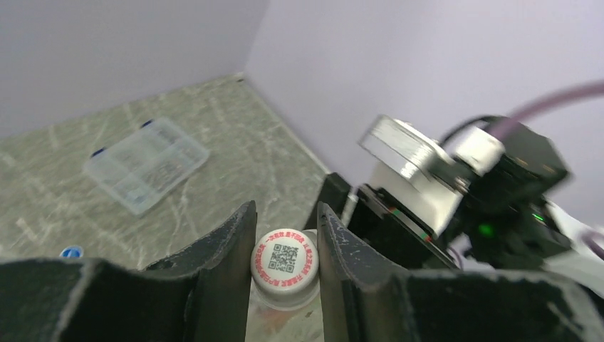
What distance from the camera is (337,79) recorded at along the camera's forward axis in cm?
78.5

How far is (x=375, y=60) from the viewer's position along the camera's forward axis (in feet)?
2.324

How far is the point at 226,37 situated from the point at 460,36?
1.788 ft

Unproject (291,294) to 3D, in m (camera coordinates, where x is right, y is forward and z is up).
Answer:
(-0.004, 0.117, -0.046)

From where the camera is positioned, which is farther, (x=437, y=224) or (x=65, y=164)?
(x=65, y=164)

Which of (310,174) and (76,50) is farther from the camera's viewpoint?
(310,174)

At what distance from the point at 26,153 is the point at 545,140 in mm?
747

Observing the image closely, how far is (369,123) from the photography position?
2.581 ft

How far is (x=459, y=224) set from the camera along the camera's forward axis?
247mm

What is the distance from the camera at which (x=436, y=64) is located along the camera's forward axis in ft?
2.089

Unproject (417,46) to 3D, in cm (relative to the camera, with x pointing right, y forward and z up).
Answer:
(24.5, 64.3, 26.6)

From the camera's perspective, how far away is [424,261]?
0.621 ft

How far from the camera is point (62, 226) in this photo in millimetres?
509

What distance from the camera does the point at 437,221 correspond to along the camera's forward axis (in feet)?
0.628

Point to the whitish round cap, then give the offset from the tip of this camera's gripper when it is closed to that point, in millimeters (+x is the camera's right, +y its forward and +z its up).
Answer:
(285, 261), offset (0, -26, -18)

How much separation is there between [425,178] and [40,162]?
0.656m

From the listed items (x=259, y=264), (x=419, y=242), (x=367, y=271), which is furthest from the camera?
(x=419, y=242)

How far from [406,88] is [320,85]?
0.231m
